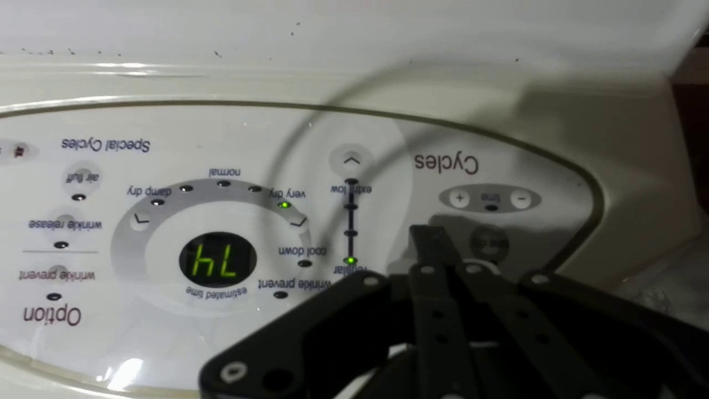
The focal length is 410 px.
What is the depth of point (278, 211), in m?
0.188
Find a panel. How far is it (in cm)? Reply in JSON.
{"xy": [138, 343], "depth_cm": 17.5}
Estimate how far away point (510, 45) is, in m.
0.205
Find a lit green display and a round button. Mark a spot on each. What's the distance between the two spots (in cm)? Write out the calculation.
Lit green display: pixel (217, 259), depth ≈ 18.3 cm
Round button: pixel (489, 244), depth ≈ 18.8 cm
Offset in the image plane ≈ 12.4 cm
Depth offset = 18.8 - 18.3 = 0.5 cm
Straight-line distance = √(offset in the image plane² + depth offset²) = √(12.4² + 0.5²) = 12.4 cm
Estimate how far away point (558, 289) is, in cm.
11.4
